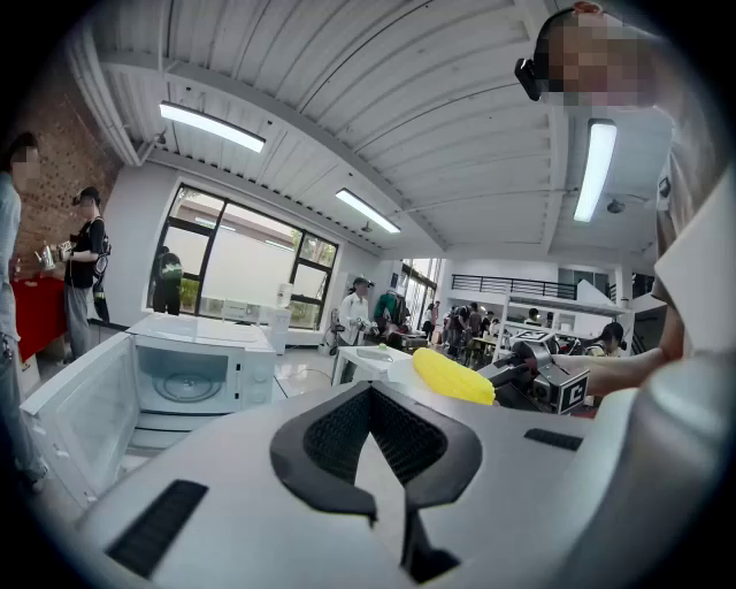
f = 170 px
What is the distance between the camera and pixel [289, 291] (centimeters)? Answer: 298.1 centimeters
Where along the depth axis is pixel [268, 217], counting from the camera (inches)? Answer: 121.4 inches
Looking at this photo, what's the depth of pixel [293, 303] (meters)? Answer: 3.747 meters
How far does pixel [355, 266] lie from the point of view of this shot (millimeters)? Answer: 4366 millimeters
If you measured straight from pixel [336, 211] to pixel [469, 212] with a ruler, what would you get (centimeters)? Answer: 235.1 centimeters
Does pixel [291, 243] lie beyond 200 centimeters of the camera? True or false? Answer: True
